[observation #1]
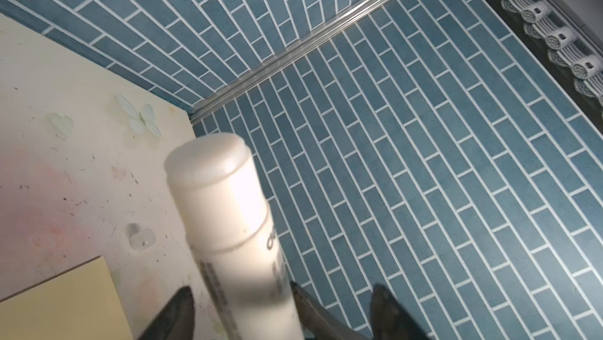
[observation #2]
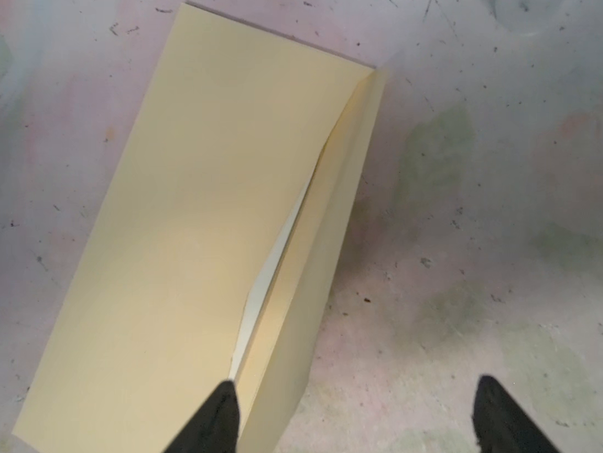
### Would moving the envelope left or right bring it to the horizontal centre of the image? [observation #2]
right

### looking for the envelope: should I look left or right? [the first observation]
left

